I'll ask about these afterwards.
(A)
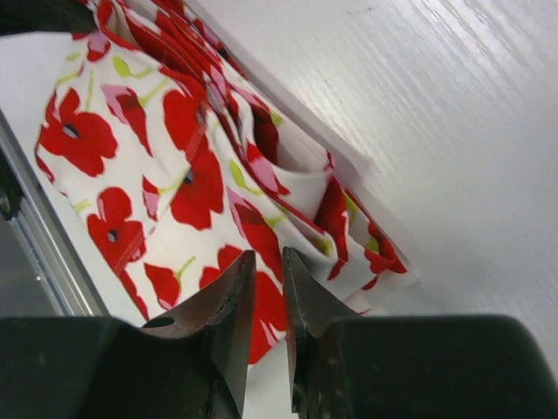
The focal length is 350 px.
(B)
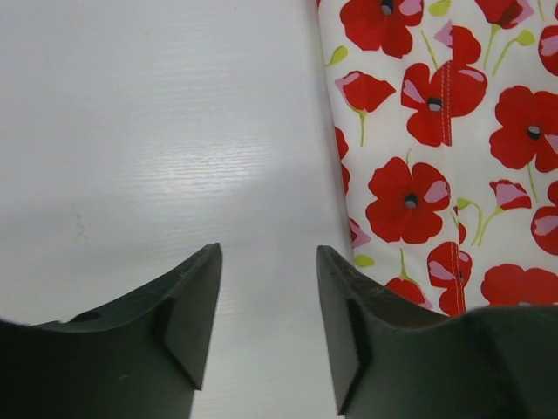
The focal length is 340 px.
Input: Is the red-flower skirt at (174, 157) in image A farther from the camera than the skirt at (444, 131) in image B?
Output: no
